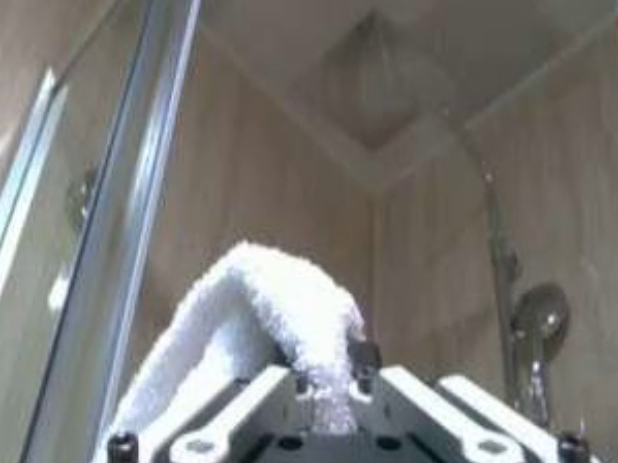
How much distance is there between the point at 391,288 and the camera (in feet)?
5.078

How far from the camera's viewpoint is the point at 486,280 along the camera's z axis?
135.4cm

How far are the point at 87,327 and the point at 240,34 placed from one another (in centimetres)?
96.2

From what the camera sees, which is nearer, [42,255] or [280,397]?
[280,397]

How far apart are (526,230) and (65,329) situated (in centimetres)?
94.7

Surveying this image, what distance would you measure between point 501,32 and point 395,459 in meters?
1.331

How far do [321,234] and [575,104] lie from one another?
587 millimetres

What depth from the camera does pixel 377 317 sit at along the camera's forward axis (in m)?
1.536

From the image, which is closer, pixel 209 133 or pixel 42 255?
pixel 42 255

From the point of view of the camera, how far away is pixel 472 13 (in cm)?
135.8

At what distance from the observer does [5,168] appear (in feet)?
3.659

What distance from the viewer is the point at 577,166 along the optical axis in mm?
1301

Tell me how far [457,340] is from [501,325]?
0.372ft

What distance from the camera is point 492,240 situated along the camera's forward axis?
1368mm

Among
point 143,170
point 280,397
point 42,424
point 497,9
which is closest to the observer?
point 280,397

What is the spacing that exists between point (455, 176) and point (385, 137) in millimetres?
183

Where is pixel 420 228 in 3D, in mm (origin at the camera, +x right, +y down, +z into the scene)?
(253, -10, 1551)

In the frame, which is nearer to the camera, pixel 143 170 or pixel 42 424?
pixel 42 424

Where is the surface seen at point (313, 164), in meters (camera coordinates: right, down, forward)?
(0.009, -0.126, 1.629)

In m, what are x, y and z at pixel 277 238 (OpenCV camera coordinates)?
(-0.068, 0.008, 1.460)

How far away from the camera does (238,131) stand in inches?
58.38

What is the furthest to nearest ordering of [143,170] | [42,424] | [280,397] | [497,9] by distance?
1. [497,9]
2. [143,170]
3. [42,424]
4. [280,397]

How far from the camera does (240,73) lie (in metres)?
1.547
